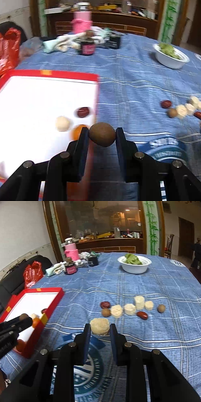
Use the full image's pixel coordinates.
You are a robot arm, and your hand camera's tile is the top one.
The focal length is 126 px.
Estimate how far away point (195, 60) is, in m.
0.513
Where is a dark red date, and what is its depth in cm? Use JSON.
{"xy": [83, 112], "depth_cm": 22.4}
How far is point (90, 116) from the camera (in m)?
0.232
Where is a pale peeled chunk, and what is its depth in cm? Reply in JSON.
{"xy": [62, 123], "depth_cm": 19.8}
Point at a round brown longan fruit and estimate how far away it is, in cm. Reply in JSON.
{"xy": [102, 137], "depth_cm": 10.8}
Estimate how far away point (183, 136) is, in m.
0.203
